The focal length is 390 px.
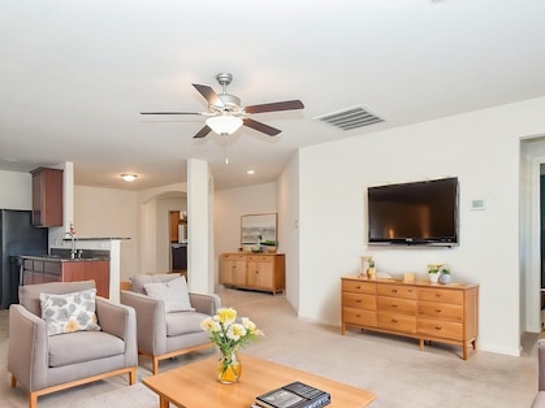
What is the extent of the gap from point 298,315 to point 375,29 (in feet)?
13.3

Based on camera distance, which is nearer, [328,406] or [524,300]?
[328,406]

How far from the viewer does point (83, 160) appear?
240 inches

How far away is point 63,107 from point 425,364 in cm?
419

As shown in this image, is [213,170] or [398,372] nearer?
[398,372]

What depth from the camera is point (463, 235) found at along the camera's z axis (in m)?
4.27

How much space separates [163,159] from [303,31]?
407 centimetres

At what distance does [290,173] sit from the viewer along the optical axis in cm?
635

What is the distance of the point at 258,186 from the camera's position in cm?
880

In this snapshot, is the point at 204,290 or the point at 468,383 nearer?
the point at 468,383

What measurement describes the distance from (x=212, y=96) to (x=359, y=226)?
3011mm

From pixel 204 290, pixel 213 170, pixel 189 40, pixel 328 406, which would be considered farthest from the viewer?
pixel 213 170

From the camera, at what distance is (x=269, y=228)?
27.9 ft

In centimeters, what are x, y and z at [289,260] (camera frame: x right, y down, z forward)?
(28, 99, 673)

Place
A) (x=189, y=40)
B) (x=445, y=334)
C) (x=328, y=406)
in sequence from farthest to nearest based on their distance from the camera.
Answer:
(x=445, y=334), (x=189, y=40), (x=328, y=406)

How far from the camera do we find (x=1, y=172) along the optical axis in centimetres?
676

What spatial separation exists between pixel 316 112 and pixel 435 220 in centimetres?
178

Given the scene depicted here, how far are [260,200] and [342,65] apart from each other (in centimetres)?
593

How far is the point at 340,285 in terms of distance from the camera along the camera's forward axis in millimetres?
5118

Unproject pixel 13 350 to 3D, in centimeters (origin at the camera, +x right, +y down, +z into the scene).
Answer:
(-194, 110, 275)

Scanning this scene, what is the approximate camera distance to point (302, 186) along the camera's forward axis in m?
5.56

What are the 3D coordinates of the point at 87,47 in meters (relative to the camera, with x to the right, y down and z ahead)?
(-1.21, -1.02, 2.57)

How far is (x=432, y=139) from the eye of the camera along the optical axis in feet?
14.7
